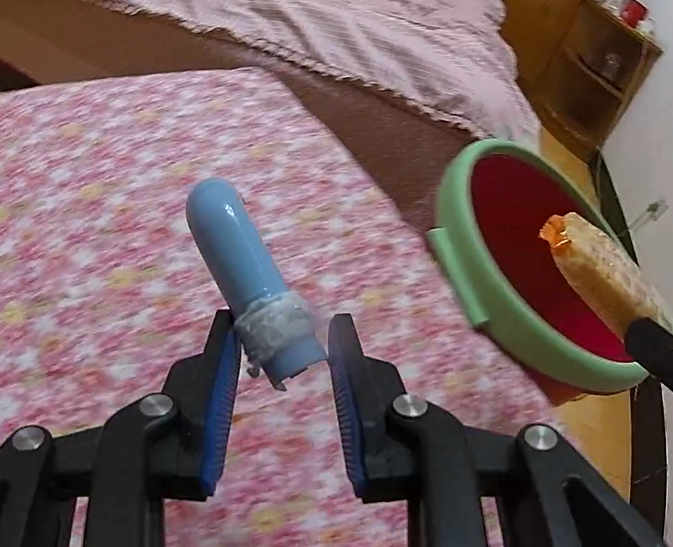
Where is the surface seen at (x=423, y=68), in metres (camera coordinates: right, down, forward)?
(0.160, -0.352, 0.687)

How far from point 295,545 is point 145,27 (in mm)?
866

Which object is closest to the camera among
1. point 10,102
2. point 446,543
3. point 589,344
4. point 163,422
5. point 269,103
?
point 446,543

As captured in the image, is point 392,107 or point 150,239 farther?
point 392,107

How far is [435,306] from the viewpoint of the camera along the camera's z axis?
26.3cm

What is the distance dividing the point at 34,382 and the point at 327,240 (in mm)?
186

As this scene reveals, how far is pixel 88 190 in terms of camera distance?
0.230 metres

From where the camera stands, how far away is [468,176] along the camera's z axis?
0.315 metres

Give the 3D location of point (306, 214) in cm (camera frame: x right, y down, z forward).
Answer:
(-1.9, -3.8, 27.8)

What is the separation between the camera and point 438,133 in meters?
0.688

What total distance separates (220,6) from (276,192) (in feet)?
2.104

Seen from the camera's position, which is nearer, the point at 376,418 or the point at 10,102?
the point at 376,418

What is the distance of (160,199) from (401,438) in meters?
0.219

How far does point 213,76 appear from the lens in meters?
0.355

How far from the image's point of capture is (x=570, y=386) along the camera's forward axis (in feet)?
0.832

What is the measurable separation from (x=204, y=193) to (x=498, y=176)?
341mm

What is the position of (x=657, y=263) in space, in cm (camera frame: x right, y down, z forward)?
(118.7, 1.2, 127.2)

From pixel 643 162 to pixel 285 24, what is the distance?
173.0 cm

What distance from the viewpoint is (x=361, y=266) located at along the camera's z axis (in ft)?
0.866

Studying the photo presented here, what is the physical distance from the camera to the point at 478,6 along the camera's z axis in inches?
51.78

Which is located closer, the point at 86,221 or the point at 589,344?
the point at 86,221

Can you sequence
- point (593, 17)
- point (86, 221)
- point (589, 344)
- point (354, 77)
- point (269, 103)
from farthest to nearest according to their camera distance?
point (593, 17)
point (354, 77)
point (589, 344)
point (269, 103)
point (86, 221)

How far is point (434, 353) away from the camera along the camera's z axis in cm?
24.3
